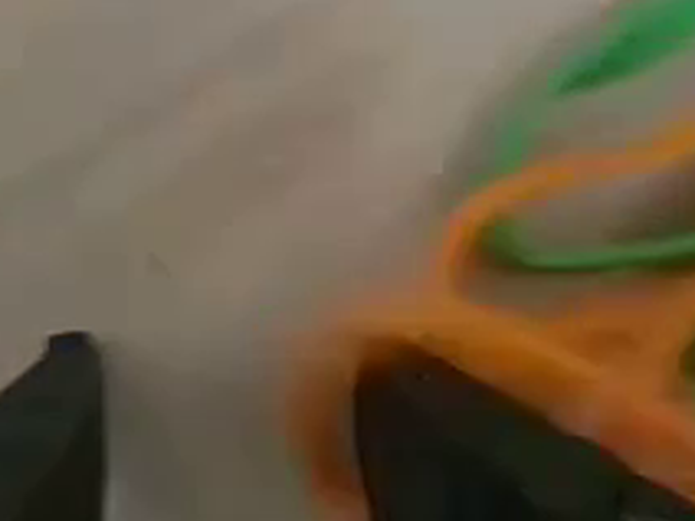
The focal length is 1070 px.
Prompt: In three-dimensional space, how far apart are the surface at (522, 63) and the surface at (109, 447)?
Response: roughly 5.9 cm

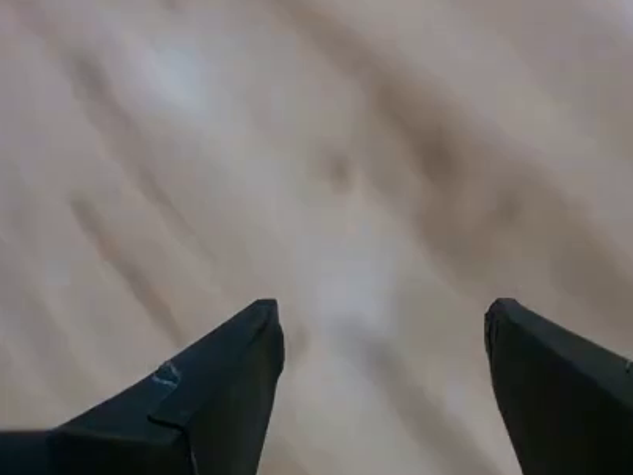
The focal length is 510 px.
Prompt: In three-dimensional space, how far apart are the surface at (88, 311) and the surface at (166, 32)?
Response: roughly 16.2 cm

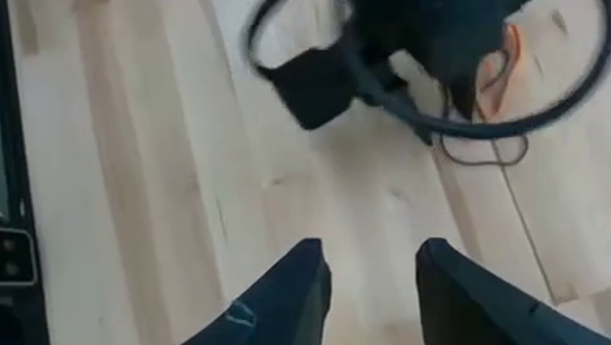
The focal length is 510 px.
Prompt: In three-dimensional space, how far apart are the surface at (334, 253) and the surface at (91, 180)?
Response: roughly 20.9 cm

